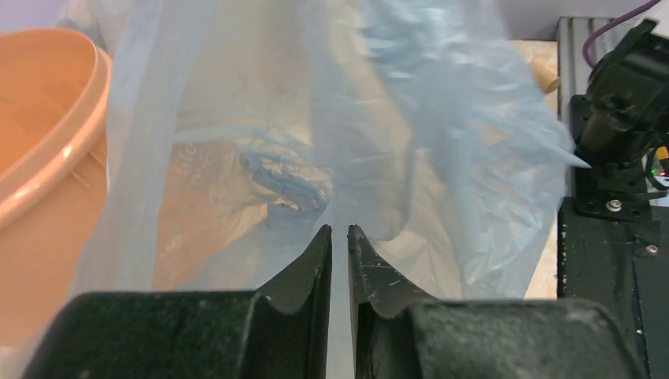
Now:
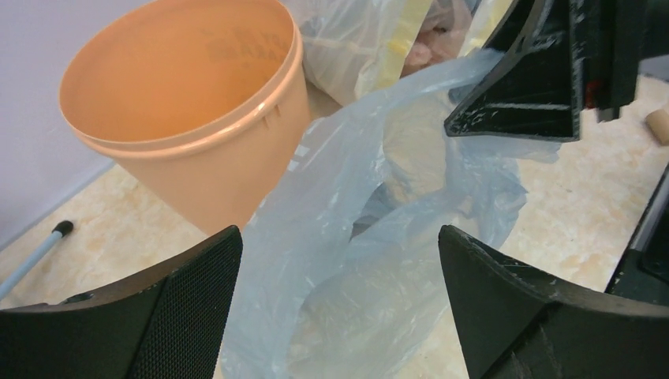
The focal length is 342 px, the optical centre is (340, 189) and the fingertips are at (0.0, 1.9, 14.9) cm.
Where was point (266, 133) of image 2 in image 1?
[88, 195]
